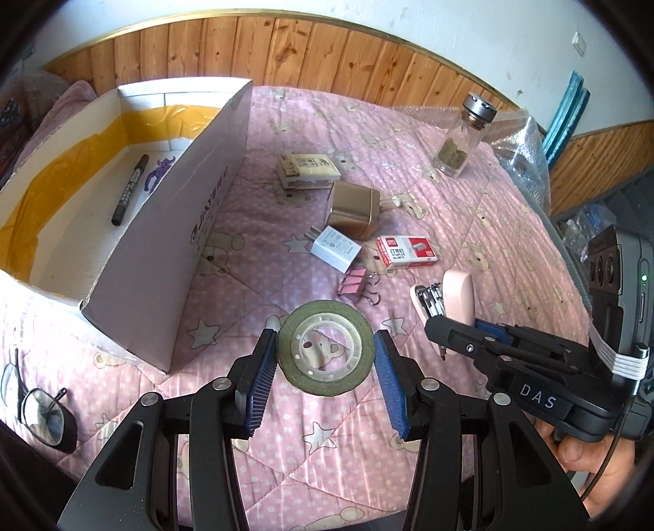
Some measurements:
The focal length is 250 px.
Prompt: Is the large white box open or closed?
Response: It is open, with its inside showing.

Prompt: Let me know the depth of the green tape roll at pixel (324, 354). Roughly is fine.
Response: 21 cm.

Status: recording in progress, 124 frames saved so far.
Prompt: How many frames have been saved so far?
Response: 124 frames

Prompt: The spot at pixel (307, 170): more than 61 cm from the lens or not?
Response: No.

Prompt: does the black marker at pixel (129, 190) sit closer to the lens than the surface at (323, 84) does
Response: Yes.

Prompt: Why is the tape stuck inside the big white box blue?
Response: The tape inside the white box is actually yellow-orange, not blue.

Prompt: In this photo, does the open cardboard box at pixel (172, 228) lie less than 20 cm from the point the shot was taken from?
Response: Yes.

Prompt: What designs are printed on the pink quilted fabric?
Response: Teddy bears, stars and small dots

